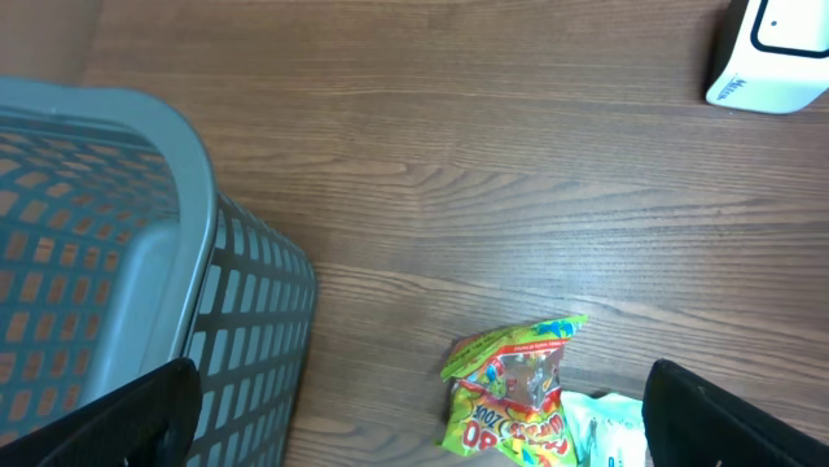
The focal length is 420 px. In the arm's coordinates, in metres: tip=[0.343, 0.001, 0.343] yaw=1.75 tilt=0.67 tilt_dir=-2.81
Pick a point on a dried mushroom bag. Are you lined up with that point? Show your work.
Dried mushroom bag: pixel (501, 365)
Spot straight below the gripper: (456, 336)
Gap right in the image ≈ 0.043 m
Gap up in the image ≈ -0.023 m
Image right, in the arm's axes = (cos(yaw), sin(yaw)) = (cos(1.75), sin(1.75)) = (-0.178, 0.984)
Image up, in the arm's axes = (-sin(yaw), cos(yaw)) = (-0.984, -0.178)
Move = gap right × image right + gap up × image up = 0.043 × (-0.178, 0.984) + (-0.023) × (-0.984, -0.178) = (0.015, 0.046) m
Goal = tip + move = (0.343, 0.001) + (0.015, 0.046) = (0.358, 0.047) m
Distance to move = √(0.015² + 0.046²) = 0.048 m
Lined up (within 0.02 m)? 0.048 ≥ 0.02, so no
